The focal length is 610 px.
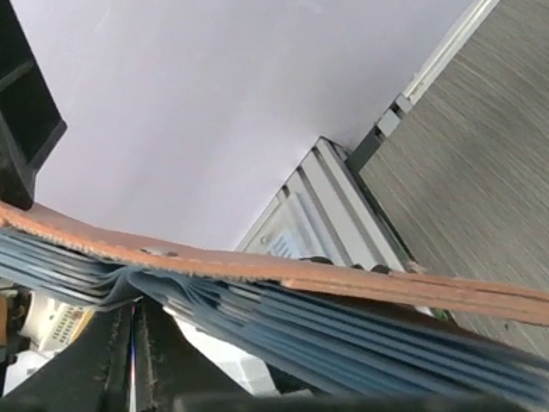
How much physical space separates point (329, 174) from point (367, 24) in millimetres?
157

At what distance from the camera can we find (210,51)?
632 mm

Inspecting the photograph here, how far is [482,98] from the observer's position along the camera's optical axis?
549 millimetres

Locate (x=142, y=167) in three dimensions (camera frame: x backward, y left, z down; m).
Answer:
(-0.694, 0.154, -0.045)

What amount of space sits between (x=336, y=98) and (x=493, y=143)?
22.1cm

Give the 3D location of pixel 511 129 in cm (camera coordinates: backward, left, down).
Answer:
(-51.3, -17.6, -5.7)

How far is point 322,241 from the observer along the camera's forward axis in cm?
65.1

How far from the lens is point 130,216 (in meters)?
0.730

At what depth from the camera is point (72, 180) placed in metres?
0.678

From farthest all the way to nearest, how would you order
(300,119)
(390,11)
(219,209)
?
(219,209), (300,119), (390,11)

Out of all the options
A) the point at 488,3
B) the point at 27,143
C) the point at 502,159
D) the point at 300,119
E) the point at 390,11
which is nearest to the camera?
the point at 27,143

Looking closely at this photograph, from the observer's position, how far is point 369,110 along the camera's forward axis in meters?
0.723

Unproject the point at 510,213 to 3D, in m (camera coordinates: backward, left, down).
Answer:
(-0.483, -0.166, 0.006)

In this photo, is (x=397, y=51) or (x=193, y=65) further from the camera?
(x=397, y=51)

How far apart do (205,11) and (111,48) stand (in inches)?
3.94

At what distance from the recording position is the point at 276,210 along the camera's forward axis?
0.751m

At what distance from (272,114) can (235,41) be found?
0.098 metres

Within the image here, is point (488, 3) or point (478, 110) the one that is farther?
point (488, 3)

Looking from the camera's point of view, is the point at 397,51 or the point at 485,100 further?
the point at 397,51

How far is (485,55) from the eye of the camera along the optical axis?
0.566 metres

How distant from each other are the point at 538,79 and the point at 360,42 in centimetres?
20.7

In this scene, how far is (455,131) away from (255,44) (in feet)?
0.705

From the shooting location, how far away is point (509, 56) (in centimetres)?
54.3
